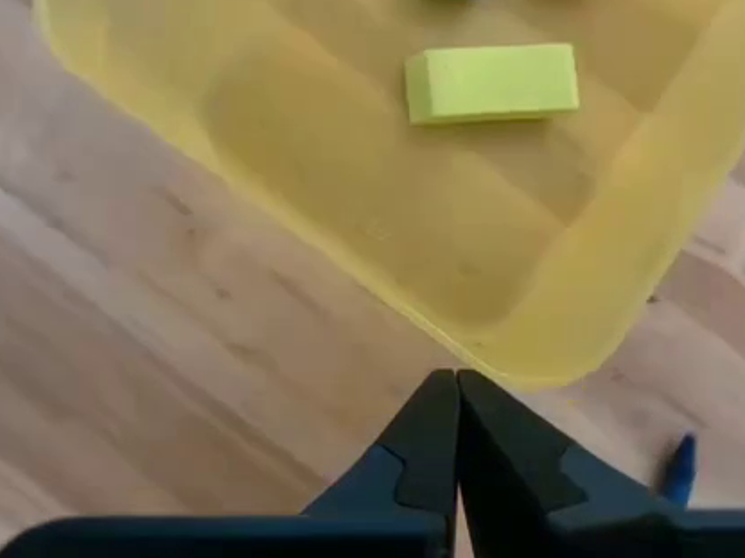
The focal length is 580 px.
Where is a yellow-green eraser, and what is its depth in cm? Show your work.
Position in the image: (489, 79)
Endpoints: (407, 88), (577, 78)
Size in pixels = sqrt((577 - 407)^2 + (88 - 78)^2) = 170 px
Real size: about 5.1 cm
Depth = focal length * real size / size in pixels = 580 * 5.1 / 170 = 17.4 cm
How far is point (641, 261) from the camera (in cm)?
17.9
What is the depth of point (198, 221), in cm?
17.0
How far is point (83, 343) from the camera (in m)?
0.16
